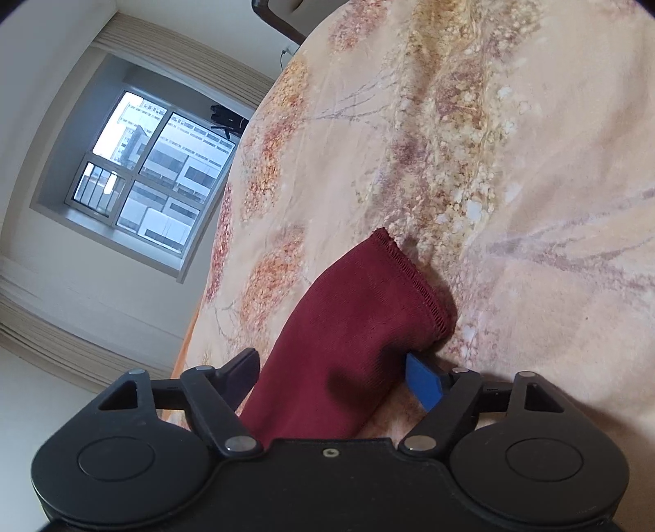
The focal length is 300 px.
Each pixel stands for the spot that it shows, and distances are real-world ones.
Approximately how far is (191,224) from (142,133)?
123.2 cm

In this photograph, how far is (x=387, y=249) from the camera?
0.623 ft

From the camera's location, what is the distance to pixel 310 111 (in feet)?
1.24

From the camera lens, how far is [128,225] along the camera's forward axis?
2.62 meters

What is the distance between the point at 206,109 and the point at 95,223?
5.308 feet

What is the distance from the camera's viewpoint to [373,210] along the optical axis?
24.9cm

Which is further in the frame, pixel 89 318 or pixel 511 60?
pixel 89 318

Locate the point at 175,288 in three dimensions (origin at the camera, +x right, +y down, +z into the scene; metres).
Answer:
(-1.396, 0.061, 2.472)

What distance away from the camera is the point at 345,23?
1.042 ft

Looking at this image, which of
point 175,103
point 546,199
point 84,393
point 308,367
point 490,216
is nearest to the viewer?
point 546,199

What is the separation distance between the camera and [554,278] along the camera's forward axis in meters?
0.10

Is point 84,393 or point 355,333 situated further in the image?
point 84,393

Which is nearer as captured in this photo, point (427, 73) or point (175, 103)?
point (427, 73)

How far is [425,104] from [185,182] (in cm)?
321.7

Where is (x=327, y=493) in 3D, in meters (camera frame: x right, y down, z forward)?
(-0.001, 0.036, 0.044)

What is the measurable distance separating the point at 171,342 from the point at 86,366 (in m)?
0.93

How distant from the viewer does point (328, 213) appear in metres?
0.33

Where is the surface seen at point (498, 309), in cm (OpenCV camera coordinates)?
(7.5, 1.3, 12.3)

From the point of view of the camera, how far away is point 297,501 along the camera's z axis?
1.63 inches

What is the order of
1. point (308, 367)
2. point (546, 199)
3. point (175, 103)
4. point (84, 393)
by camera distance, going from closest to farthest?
point (546, 199)
point (308, 367)
point (84, 393)
point (175, 103)

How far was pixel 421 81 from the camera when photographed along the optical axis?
0.22 metres

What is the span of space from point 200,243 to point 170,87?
5.858 ft

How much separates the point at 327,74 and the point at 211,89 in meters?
2.38
